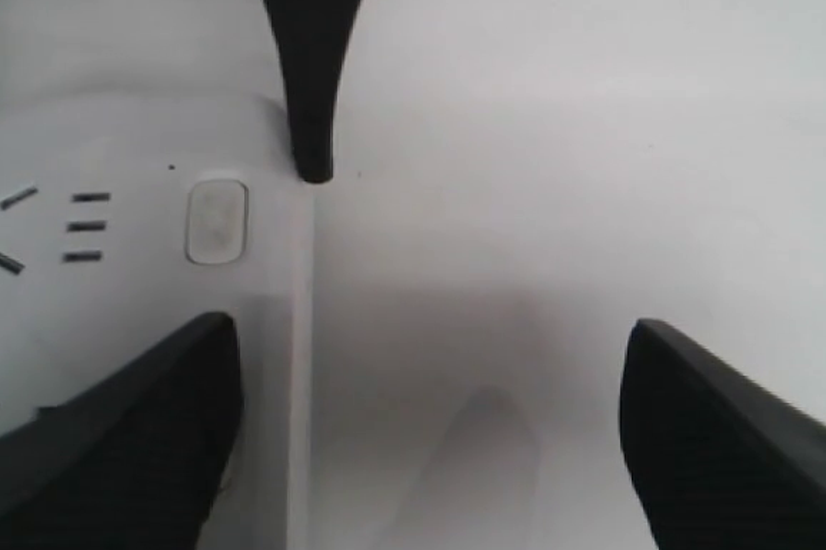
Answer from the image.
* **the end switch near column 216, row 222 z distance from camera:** 12.9 centimeters
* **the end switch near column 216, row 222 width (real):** 1.1 centimeters
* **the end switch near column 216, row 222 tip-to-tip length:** 1.6 centimeters
